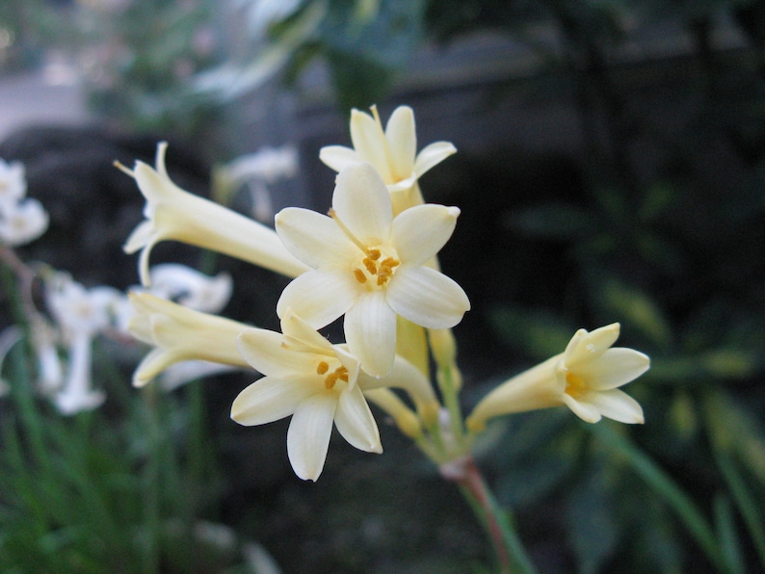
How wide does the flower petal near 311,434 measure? Around 0.007 metres, I'd say.
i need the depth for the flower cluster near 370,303 The depth is 0.130 metres.
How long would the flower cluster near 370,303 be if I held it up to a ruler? Best guess, 0.092 metres.
